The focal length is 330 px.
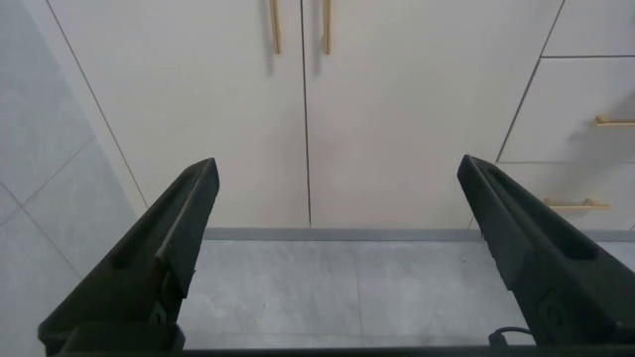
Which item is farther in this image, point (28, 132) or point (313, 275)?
point (313, 275)

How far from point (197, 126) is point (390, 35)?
412 mm

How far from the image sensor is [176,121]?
651 mm

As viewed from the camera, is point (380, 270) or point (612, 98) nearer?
point (612, 98)

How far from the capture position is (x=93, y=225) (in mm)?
665

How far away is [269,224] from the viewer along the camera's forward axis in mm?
869

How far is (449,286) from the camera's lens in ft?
2.852

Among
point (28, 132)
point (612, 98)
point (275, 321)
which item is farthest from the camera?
point (275, 321)

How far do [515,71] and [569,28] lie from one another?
0.098 m

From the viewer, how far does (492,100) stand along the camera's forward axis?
0.621 meters

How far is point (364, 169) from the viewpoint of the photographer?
2.426ft

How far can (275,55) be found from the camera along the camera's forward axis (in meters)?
0.565

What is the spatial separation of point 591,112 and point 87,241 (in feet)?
3.498

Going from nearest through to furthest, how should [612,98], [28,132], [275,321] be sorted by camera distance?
[28,132] < [612,98] < [275,321]

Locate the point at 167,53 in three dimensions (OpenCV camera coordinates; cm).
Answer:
(-26.6, -22.8, 55.9)

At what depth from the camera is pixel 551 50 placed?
555 mm

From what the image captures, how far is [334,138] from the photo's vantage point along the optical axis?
682 mm

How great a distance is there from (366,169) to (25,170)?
0.630m

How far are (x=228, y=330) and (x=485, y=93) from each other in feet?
2.589

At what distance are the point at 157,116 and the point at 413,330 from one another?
765 mm

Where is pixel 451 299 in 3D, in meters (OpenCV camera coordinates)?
(0.354, 0.312, 0.840)

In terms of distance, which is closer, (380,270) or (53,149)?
(53,149)

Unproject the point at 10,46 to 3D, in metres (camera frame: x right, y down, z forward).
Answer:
(-0.471, -0.208, 0.480)
